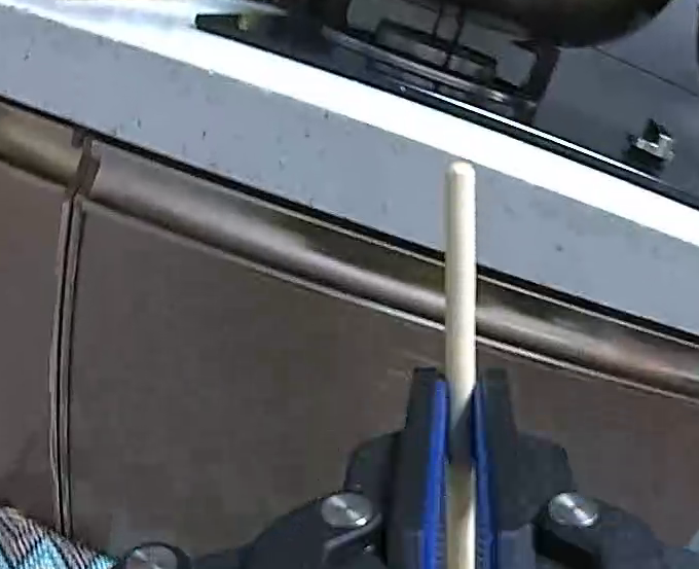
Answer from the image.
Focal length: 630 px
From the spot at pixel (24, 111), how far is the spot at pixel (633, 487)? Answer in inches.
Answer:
The Euclidean distance from the spot at pixel (24, 111) to the spot at pixel (633, 487) measures 14.9in.
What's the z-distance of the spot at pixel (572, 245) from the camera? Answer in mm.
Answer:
The camera is separated from the spot at pixel (572, 245) by 258mm.
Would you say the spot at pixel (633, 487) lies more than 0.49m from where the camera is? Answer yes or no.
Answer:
No
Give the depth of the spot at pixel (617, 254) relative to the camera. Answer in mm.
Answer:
Measured from the camera, the spot at pixel (617, 254) is 257mm away.
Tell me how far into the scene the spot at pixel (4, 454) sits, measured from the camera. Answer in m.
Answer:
In this image, the depth of the spot at pixel (4, 454) is roughly 0.373m.
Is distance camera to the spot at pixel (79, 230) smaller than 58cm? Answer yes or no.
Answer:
Yes
